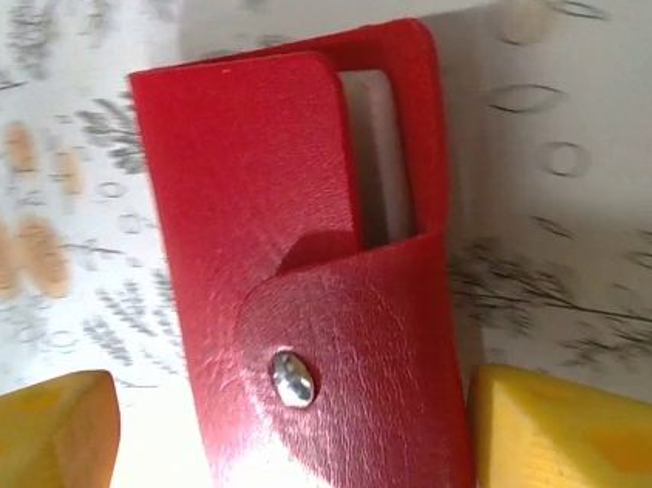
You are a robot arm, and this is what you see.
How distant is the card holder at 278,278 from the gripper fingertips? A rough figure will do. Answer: It measures 0.02 meters.
